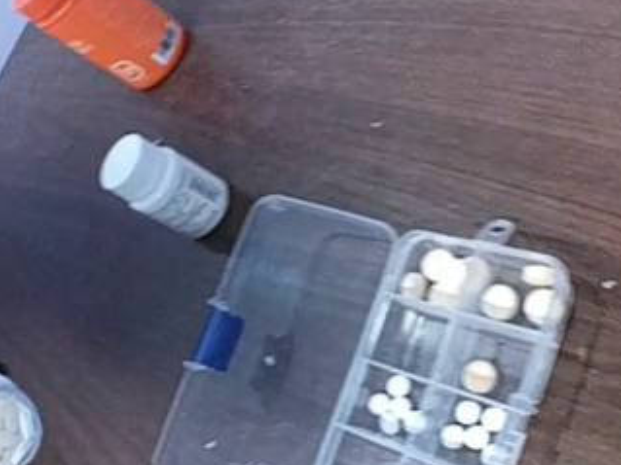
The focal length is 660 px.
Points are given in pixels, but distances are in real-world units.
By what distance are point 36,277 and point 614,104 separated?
0.375 meters

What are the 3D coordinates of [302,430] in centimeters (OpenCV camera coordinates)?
(-0.3, 7.9, 25.6)

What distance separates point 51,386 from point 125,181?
0.158m

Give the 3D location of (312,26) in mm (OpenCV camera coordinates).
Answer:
(1, -112, 349)

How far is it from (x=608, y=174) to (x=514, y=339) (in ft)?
0.226

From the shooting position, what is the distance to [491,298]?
0.224 m

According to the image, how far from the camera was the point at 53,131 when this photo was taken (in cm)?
49.7

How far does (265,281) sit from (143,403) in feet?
0.306

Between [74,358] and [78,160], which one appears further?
[78,160]

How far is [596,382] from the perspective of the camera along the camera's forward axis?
7.72 inches

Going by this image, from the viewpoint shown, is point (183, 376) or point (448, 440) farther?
point (183, 376)

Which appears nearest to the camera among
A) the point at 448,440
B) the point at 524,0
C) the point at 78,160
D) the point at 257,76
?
the point at 448,440

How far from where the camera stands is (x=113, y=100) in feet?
1.485

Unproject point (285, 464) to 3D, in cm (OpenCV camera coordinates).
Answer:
(-1.0, 9.3, 25.4)

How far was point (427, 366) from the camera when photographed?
232 millimetres

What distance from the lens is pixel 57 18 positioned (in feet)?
1.180

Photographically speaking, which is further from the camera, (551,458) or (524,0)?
(524,0)

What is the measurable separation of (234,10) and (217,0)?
27mm

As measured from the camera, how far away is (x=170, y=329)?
12.88 inches

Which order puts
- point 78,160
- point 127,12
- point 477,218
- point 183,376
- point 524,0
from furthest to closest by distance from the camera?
1. point 78,160
2. point 127,12
3. point 183,376
4. point 524,0
5. point 477,218

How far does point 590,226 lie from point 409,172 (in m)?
0.083

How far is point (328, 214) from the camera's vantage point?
282mm

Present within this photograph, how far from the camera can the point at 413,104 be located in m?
0.286
